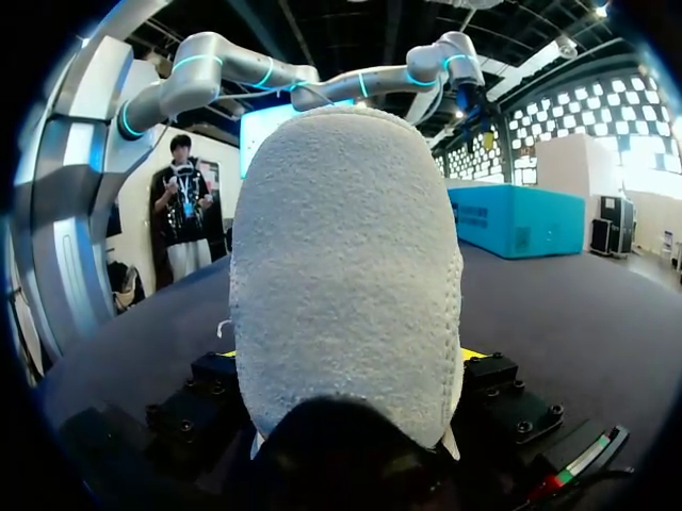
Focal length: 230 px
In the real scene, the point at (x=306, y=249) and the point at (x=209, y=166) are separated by 342 centimeters, point to point.
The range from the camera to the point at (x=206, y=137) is 272 centimeters.
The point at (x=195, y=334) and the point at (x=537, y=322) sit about 33 centimeters from each other.
